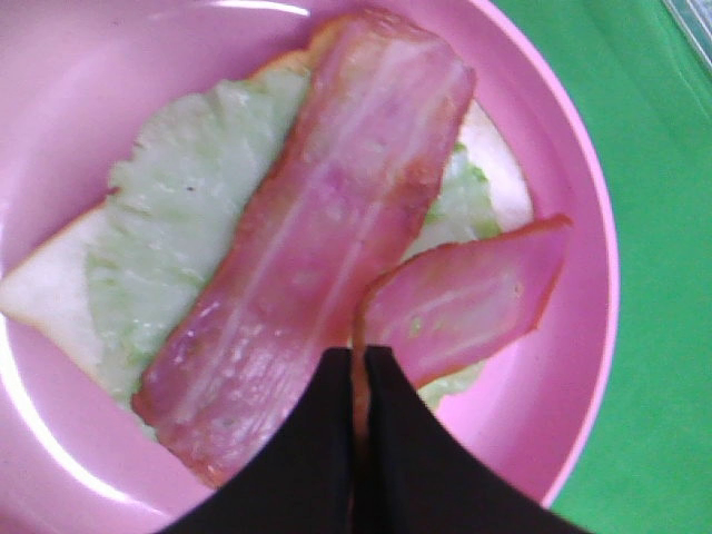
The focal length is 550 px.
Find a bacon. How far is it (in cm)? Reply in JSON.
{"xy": [335, 216], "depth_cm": 14.7}
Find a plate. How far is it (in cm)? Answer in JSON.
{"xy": [90, 67], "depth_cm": 15.3}
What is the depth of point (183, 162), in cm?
14.0
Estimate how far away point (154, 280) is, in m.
0.141
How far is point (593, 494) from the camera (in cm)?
22.0
